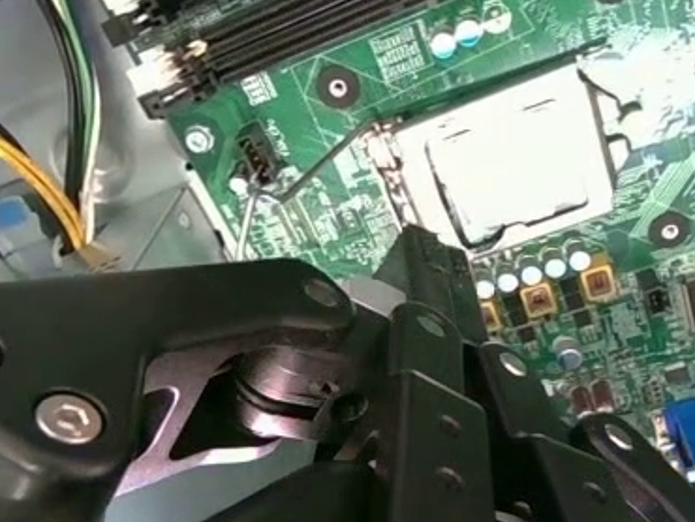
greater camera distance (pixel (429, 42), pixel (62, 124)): pixel (62, 124)
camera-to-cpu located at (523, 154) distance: 20.7 cm
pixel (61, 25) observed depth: 20.5 cm
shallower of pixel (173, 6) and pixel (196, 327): pixel (196, 327)
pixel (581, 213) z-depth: 21.5 cm
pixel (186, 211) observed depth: 23.3 cm
